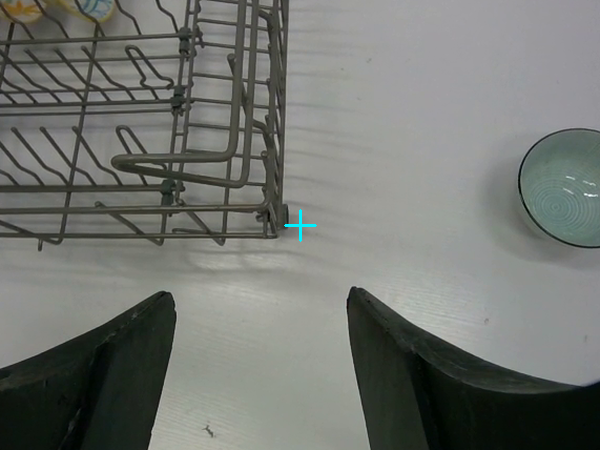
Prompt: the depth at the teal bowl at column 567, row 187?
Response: The camera is 15.8 inches from the teal bowl at column 567, row 187.

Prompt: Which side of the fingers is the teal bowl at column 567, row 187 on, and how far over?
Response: It comes to 11.5 inches right.

